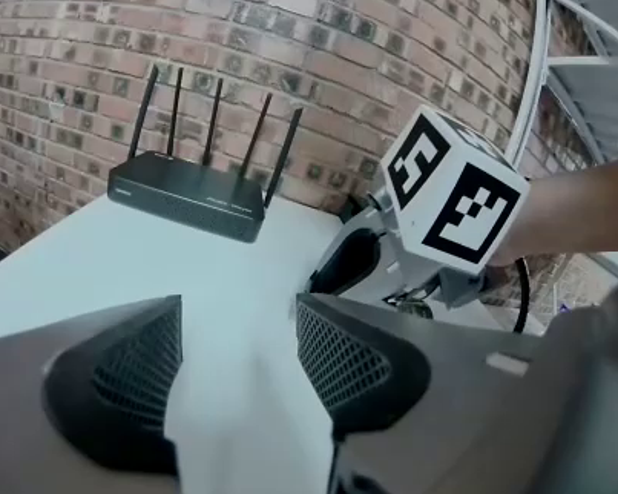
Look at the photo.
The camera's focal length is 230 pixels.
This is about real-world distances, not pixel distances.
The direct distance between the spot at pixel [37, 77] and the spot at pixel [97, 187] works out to 16 inches.
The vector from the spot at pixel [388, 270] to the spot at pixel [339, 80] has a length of 18 inches.
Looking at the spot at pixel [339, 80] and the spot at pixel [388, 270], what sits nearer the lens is the spot at pixel [388, 270].
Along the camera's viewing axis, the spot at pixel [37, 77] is 9 inches out.
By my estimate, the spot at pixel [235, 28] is 13 inches from the camera.
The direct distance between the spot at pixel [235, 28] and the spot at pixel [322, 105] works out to 10 inches.
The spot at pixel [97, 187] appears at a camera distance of 18 inches.
